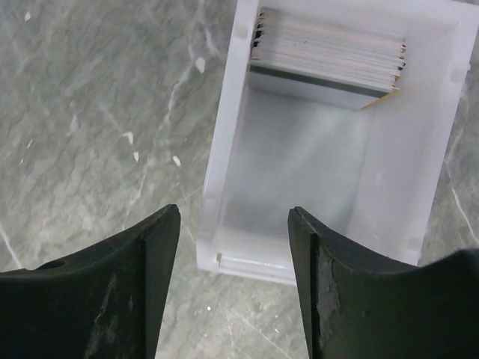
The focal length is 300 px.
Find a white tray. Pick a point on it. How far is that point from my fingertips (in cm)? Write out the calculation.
Where the fingertips would meet: pixel (239, 210), depth ≈ 14.9 cm
White tray: pixel (225, 149), depth ≈ 16.1 cm
Ahead = object depth − fingertip depth = 16.1 − 14.9 = 1.2 cm
Right of the fingertips ≈ -0.8 cm
Down from the fingertips ≈ -3.2 cm
Straight-line distance = √(ahead² + right² + down²) = √(1.2² + (-0.8)² + (-3.2)²) = 3.5 cm
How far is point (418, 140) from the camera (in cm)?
16.7
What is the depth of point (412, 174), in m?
0.17
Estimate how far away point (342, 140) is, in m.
0.23
